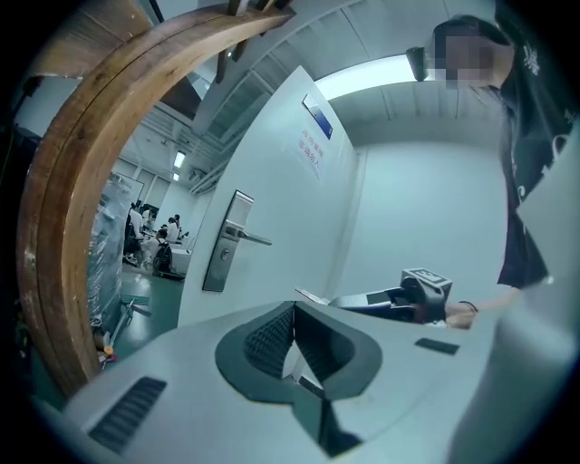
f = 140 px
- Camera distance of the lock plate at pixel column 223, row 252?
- 0.416 metres or so.
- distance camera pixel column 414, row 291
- I'd estimate 0.139 metres.
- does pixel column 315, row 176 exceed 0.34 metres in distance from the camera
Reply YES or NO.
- YES
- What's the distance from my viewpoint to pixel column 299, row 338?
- It's about 0.094 metres away.
